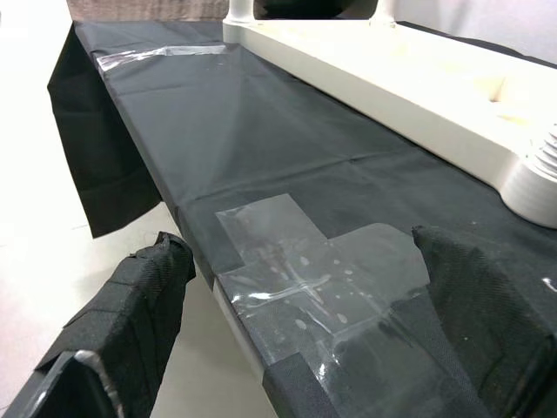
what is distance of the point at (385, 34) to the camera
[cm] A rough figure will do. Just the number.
68
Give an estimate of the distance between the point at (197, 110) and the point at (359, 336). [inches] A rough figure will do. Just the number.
11
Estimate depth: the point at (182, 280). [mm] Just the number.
98
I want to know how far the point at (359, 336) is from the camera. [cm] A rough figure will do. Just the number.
17
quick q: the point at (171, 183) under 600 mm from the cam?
yep
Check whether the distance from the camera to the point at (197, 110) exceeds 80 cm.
nope
